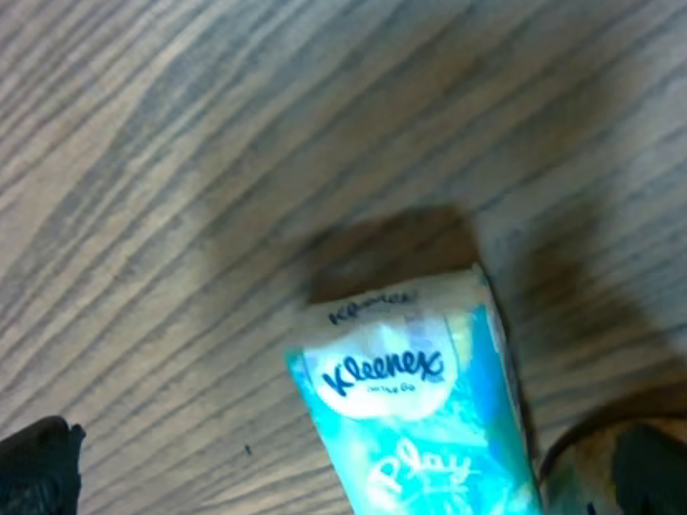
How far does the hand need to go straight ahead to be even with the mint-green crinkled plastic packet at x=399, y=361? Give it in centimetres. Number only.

3.4

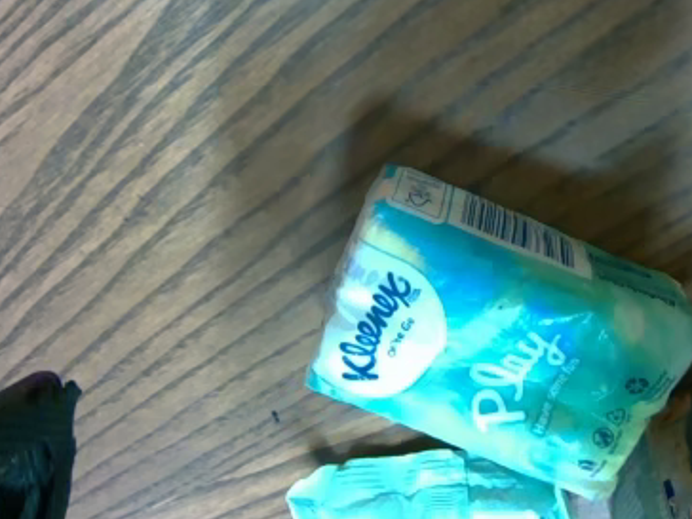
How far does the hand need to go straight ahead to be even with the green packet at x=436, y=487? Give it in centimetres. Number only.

4.9

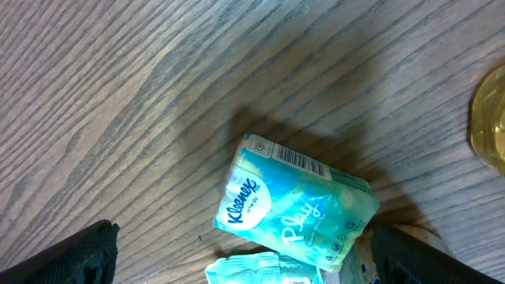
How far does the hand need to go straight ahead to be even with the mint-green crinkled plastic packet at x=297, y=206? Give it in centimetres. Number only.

3.1

